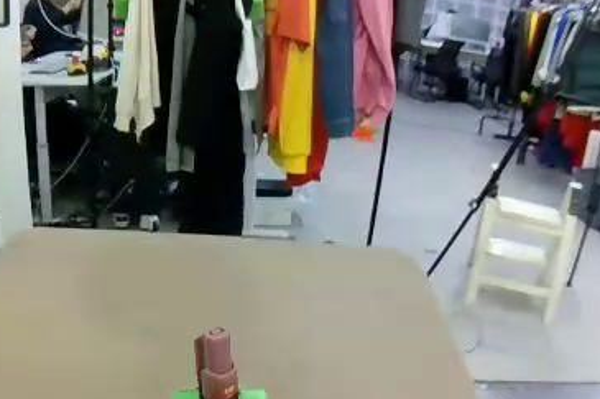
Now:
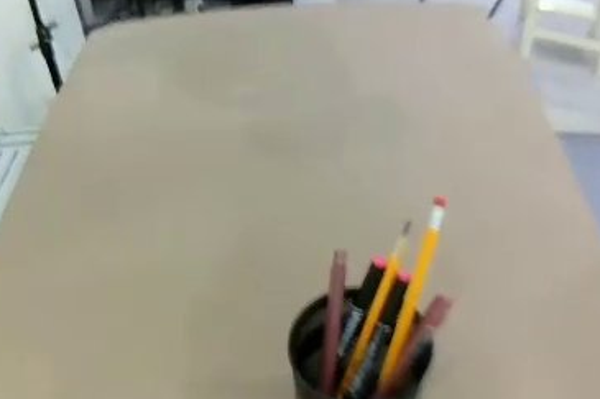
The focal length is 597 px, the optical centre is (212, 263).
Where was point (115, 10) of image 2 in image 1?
[73, 214]
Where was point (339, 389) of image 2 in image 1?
out of view
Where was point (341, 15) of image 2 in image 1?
[268, 252]
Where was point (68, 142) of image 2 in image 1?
out of view
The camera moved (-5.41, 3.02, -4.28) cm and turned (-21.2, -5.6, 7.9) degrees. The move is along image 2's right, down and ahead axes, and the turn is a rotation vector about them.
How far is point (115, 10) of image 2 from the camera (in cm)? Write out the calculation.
In image 1: (73, 214)
Lens distortion: too large to triangulate
Estimated depth ≈ 303.4 cm
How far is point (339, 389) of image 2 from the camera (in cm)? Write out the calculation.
In image 1: out of view, so can't triangulate
Estimated depth ≈ 36.5 cm
